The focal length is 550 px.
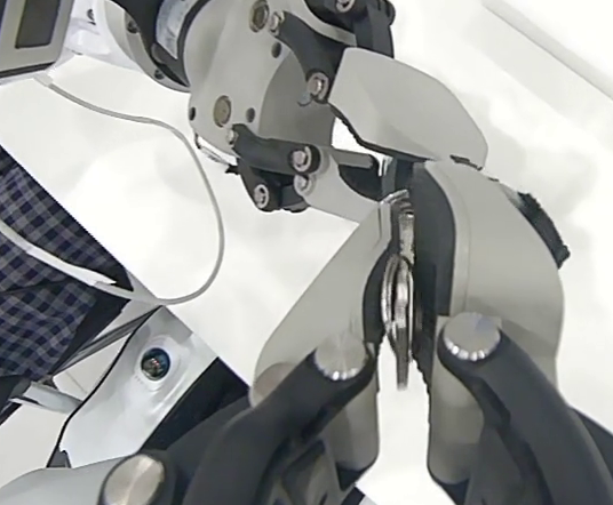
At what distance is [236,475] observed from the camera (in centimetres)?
7.4

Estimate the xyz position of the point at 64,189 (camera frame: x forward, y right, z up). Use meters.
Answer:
(0.609, -0.243, 0.067)

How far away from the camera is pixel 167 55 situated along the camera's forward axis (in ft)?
0.829

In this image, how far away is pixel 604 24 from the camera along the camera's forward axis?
1.182 feet

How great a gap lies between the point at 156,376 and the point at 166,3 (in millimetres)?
730

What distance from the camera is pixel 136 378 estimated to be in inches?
35.69

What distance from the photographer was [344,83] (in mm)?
166

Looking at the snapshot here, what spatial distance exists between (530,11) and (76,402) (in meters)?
0.885

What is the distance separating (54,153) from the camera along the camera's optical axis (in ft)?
2.005

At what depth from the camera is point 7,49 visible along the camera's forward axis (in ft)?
0.535

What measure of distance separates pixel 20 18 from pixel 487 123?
1.173ft

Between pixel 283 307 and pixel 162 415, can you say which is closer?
pixel 283 307

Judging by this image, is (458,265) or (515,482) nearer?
(515,482)

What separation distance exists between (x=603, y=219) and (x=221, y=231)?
343 millimetres

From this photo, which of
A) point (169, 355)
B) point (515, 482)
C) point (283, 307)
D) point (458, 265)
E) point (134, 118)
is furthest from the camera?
point (169, 355)

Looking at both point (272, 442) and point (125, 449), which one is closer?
point (272, 442)

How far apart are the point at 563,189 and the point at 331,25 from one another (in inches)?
11.78

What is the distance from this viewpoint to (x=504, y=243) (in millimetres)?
96

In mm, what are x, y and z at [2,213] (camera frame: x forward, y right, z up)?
(715, -351, 49)

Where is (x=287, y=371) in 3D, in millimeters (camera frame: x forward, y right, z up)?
(90, -3, -18)

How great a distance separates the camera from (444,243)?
3.91 inches

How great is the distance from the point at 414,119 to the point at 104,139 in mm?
487

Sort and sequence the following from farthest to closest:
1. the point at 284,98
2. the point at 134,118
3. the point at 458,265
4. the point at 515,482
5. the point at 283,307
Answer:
the point at 134,118, the point at 283,307, the point at 284,98, the point at 458,265, the point at 515,482
